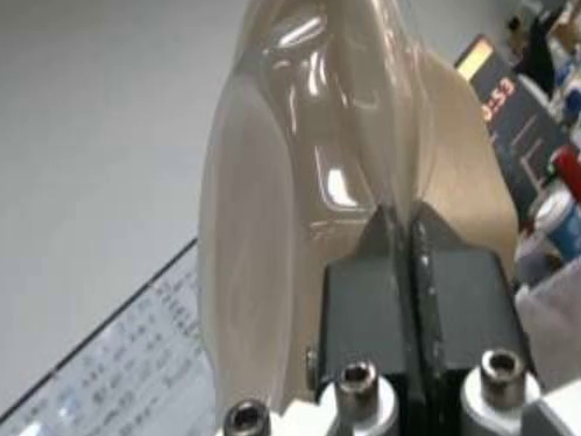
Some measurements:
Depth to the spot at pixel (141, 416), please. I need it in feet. 8.1 feet
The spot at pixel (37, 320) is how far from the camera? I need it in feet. 8.3 feet
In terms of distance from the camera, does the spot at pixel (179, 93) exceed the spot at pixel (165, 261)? yes
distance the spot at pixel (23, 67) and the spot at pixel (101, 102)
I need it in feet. 1.3 feet
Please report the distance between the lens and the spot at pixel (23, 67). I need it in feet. 9.9 feet
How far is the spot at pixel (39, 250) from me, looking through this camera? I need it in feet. 8.7 feet
